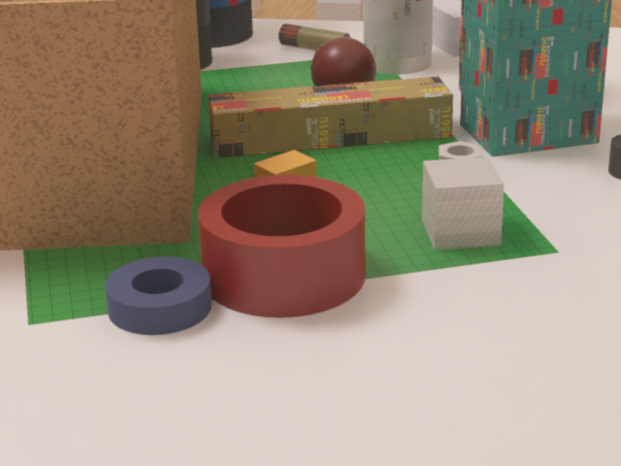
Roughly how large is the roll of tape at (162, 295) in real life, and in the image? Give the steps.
Actual size: about 6.1 cm
Edge pixels: (107, 300), (209, 291)
Size in the image = sqrt((209 - 107)^2 + (300 - 291)^2) = 102 px
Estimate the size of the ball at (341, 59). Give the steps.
Actual size: about 5.3 cm
Edge pixels: (311, 62), (373, 57)
Size in the image = sqrt((373 - 311)^2 + (62 - 57)^2) = 62 px
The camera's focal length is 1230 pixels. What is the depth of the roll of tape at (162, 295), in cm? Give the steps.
Depth = focal length * actual size / size in the image = 1230 * 6.1 / 102 = 73.6 cm
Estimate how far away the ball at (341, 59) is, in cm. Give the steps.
Depth = focal length * actual size / size in the image = 1230 * 5.3 / 62 = 105.1 cm
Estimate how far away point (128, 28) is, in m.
0.770
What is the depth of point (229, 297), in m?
0.754
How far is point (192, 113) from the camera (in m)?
0.946
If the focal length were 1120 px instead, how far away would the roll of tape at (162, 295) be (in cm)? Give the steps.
Depth = focal length * actual size / size in the image = 1120 * 6.1 / 102 = 67.0 cm
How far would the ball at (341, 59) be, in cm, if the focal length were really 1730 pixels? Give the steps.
Depth = focal length * actual size / size in the image = 1730 * 5.3 / 62 = 147.9 cm
